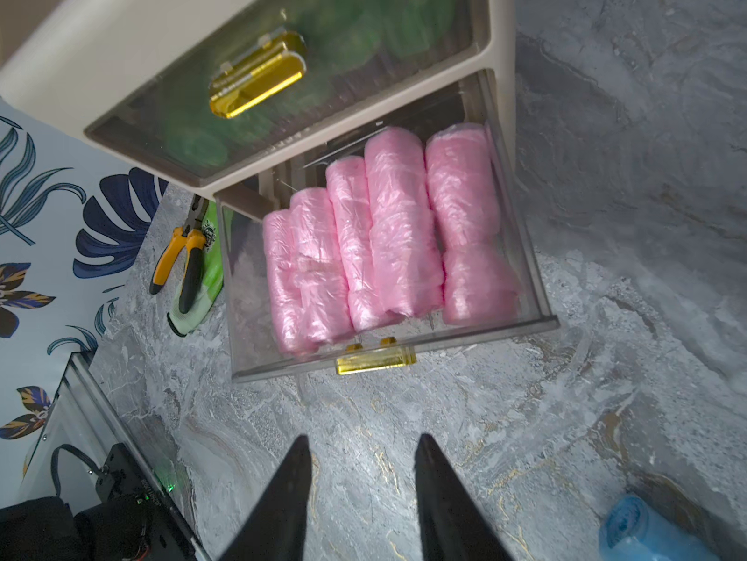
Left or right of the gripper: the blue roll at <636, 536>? right
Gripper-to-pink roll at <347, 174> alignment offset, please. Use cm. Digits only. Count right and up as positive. -1.3, +5.3
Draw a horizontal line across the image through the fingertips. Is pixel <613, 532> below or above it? below
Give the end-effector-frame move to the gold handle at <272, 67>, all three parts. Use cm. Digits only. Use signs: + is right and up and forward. -3.8, +10.1, +8.0
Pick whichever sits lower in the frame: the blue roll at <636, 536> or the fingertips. the blue roll at <636, 536>
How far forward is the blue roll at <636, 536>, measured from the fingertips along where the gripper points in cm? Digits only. 4.0
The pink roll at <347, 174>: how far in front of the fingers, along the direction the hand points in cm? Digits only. 14.0
